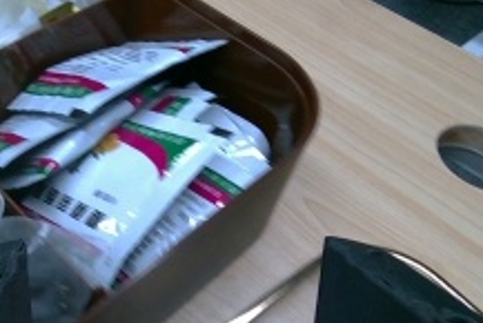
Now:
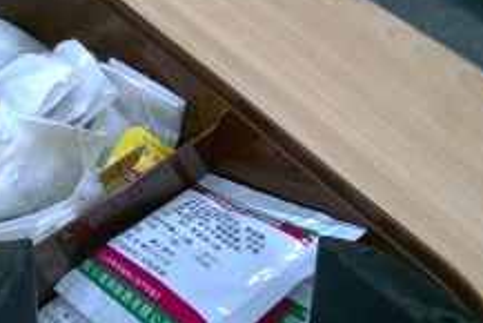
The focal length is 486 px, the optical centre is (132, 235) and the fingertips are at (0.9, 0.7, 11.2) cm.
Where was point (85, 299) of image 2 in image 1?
[29, 103]
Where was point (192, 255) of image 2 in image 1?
[105, 67]
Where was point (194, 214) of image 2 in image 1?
[111, 52]
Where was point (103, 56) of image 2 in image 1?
out of view
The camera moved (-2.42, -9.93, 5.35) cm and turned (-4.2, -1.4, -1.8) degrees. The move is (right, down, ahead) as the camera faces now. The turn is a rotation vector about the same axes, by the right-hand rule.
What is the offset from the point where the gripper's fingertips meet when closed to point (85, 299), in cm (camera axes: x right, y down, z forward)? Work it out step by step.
Same point in image 1: (29, 103)
Lens distortion: small
Without the rotation = (29, 103) rotated by (4.2, 1.4, 1.8) degrees = (44, 62)
Disparity in y = 62 − 299 = -237 px
Pixels from centre = 62 − 235 = -173 px
Depth = (focal length × move down − pixels from centre × move ahead) / disparity = (486 × (-9.93) − (-173) × 5.35) / (-237) = (-4825.98 − (-925.55)) / (-237) = -3900.43 / (-237) = 16.5 cm
Right of the camera = (x − centre x) × depth / focal length = (85 − 132) × 16.5 / 486 = -1.6 cm
Down from the camera = (y − centre y) × depth / focal length = (299 − 235) × 16.5 / 486 = 2.2 cm
From the fingertips = (right, down, depth) − fingertips = (-1.6, 2.2, 16.5) − (0.9, 0.7, 11.2) = (-2.5, 1.5, 5.3) cm
Would closing now pinch that exact spot? no
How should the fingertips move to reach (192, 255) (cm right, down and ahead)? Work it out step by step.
Same point in image 1: (105, 67)
Lens distortion: small
Without the rotation = (105, 67) rotated by (4.2, 1.4, 1.8) degrees = (122, 26)
Disparity in y = 26 − 255 = -229 px
Pixels from centre = 26 − 235 = -209 px
Depth = (focal length × move down − pixels from centre × move ahead) / disparity = (486 × (-9.93) − (-209) × 5.35) / (-229) = (-4825.98 − (-1118.15)) / (-229) = -3707.83 / (-229) = 16.2 cm
Right of the camera = (x − centre x) × depth / focal length = (192 − 132) × 16.2 / 486 = 2.0 cm
Down from the camera = (y − centre y) × depth / focal length = (255 − 235) × 16.2 / 486 = 0.7 cm
From the fingertips = (right, down, depth) − fingertips = (2.0, 0.7, 16.2) − (0.9, 0.7, 11.2) = (1.1, 0.0, 5.0) cm
Would closing now pinch that exact spot? no
